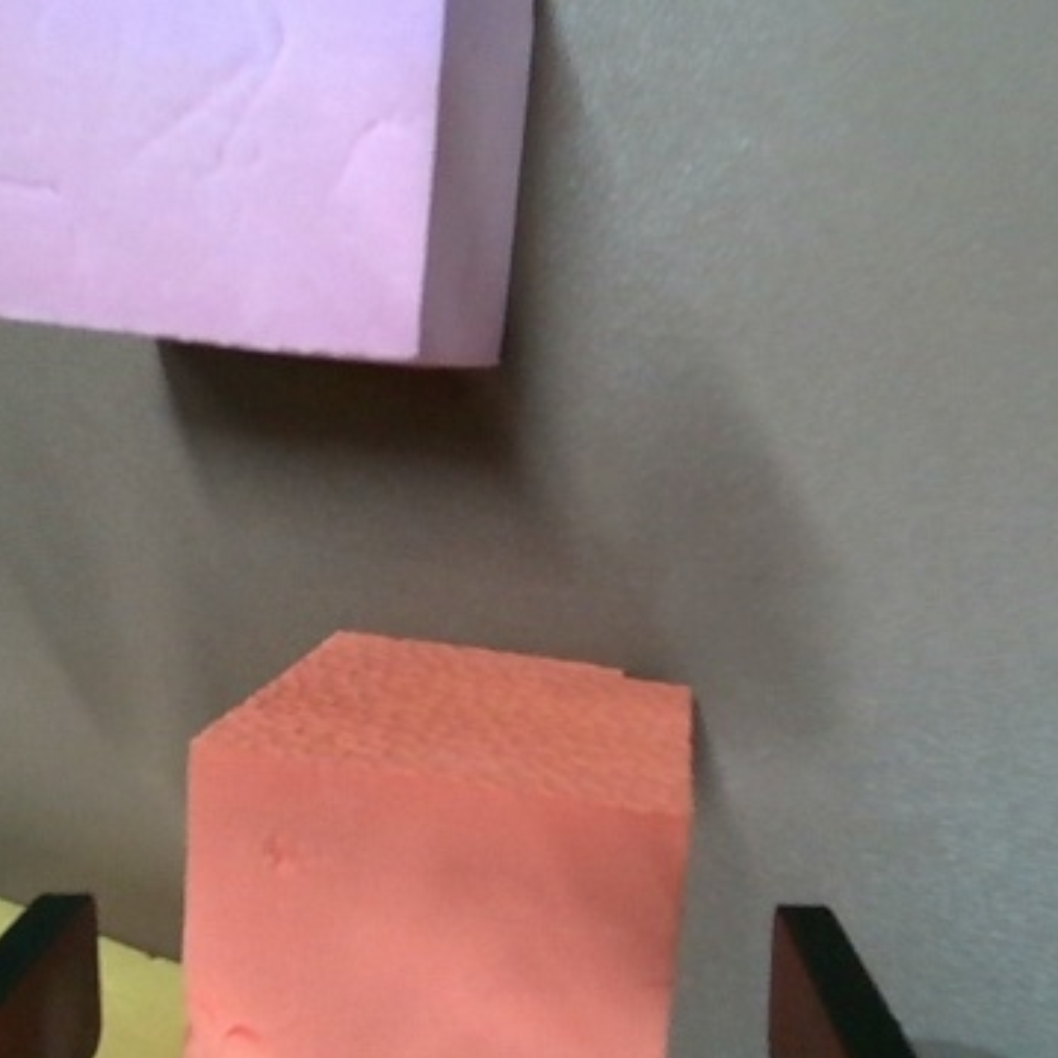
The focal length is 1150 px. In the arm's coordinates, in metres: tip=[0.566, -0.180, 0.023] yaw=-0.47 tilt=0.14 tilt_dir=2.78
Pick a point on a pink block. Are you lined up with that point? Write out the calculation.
Pink block: pixel (217, 72)
Going straight down, the gripper lands at: (436, 962)
Offset right in the picture ~ -0.014 m
Offset up in the picture ~ 0.116 m
Picture right, in the arm's axes = (cos(yaw), sin(yaw)) = (cos(-0.47), sin(-0.47)) = (0.892, -0.453)
Picture up, in the arm's axes = (-sin(yaw), cos(yaw)) = (0.453, 0.892)
Move = offset right * picture right + offset up * picture up = -0.014 * (0.892, -0.453) + 0.116 * (0.453, 0.892) = (0.040, 0.110) m
Target = tip + move = (0.566, -0.180) + (0.040, 0.110) = (0.606, -0.070) m
Length of the move = sqrt(0.040**2 + 0.110**2) = 0.117 m
Lined up (within 0.02 m)? 0.117 >= 0.02, so no
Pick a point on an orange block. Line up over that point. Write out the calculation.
Orange block: pixel (435, 961)
Going straight down, the gripper lands at: (436, 962)
Offset right in the picture ~ 0.007 m
Offset up in the picture ~ 0.015 m
Picture right, in the arm's axes = (cos(yaw), sin(yaw)) = (cos(-0.47), sin(-0.47)) = (0.892, -0.453)
Picture up, in the arm's axes = (-sin(yaw), cos(yaw)) = (0.453, 0.892)
Move = offset right * picture right + offset up * picture up = 0.007 * (0.892, -0.453) + 0.015 * (0.453, 0.892) = (0.013, 0.010) m
Target = tip + move = (0.566, -0.180) + (0.013, 0.010) = (0.579, -0.170) m
Length of the move = sqrt(0.013**2 + 0.010**2) = 0.016 m
Already lined up (within 0.02 m)? 0.016 < 0.02, so yes
